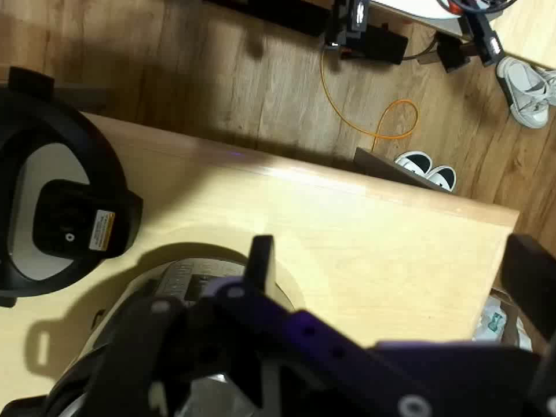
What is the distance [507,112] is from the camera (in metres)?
1.335

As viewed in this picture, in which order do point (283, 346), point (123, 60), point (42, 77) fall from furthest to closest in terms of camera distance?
point (123, 60) > point (42, 77) > point (283, 346)

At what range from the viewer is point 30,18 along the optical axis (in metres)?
1.205

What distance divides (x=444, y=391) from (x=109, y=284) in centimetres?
59.0

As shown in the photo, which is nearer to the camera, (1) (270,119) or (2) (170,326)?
(2) (170,326)

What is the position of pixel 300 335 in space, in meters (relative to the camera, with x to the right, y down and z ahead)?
(0.005, 0.027, 0.091)

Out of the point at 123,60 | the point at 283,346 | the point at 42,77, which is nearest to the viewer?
the point at 283,346

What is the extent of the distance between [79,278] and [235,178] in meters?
0.232

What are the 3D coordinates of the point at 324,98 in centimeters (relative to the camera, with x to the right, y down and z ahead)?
(14.4, -33.9, 129.6)

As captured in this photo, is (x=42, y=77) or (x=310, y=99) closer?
(x=42, y=77)

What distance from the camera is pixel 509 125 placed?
1348 mm

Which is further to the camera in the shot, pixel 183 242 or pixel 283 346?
pixel 183 242

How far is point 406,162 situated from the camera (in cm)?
133.2

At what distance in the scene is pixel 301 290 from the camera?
2.047 ft

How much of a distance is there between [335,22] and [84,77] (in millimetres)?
943

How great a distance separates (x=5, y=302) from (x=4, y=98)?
10.41 inches

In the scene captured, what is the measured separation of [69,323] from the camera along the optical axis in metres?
0.617

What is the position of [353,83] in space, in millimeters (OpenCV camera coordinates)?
(230, -382, 1287)

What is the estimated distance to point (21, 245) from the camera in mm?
529

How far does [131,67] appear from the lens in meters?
1.249

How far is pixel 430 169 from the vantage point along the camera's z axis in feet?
4.463

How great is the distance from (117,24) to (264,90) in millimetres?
437

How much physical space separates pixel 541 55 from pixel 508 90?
0.894m
